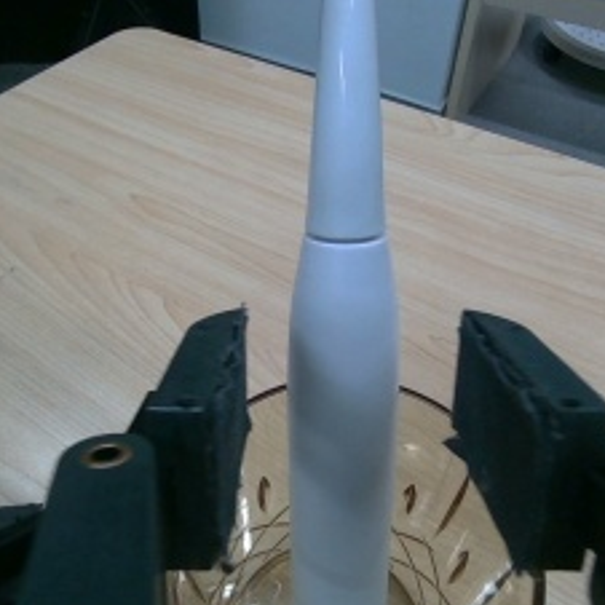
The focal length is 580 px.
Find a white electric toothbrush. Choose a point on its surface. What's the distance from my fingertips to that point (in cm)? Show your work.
Where the fingertips would meet: pixel (350, 352), depth ~ 11.2 cm
White electric toothbrush: pixel (341, 325), depth ~ 9.5 cm
Forward = object depth - fingertip depth = 9.5 - 11.2 = -1.7 cm
Right of the fingertips ~ -0.3 cm
Down from the fingertips ~ -0.5 cm
Straight-line distance = sqrt(forward**2 + right**2 + down**2) = sqrt((-1.7)**2 + (-0.3)**2 + (-0.5)**2) = 1.8 cm
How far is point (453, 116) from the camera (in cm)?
143.1
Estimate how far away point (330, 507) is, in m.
0.11
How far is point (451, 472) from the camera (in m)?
0.13
